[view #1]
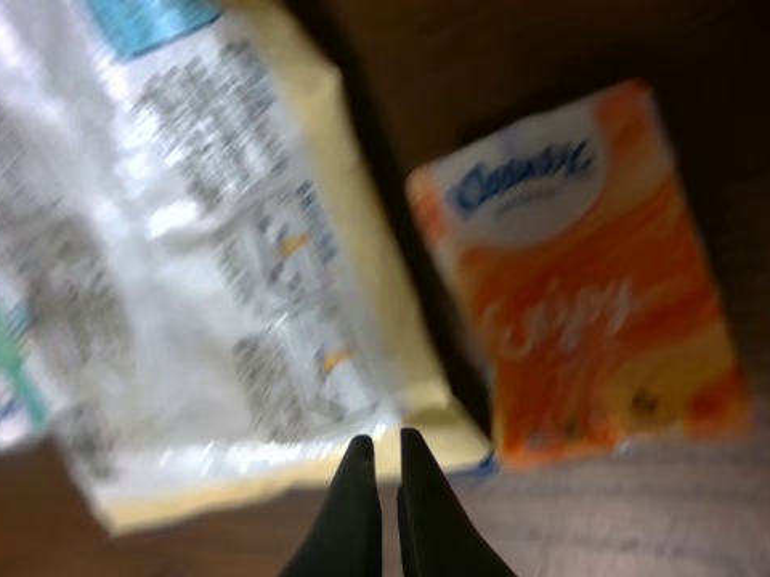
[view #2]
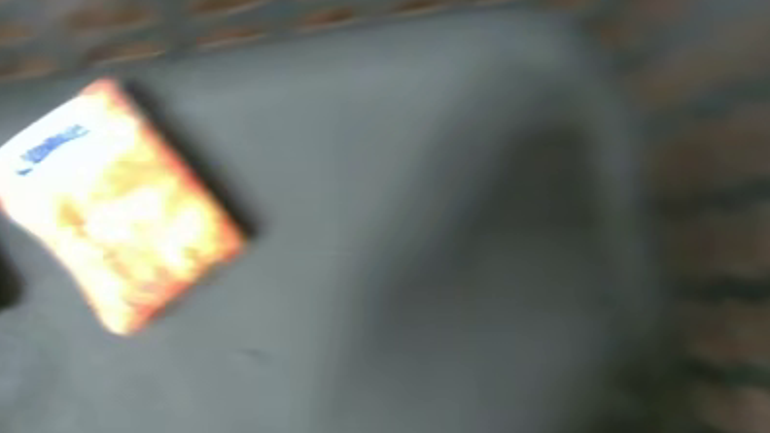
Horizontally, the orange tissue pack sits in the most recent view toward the left.
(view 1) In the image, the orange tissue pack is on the right.
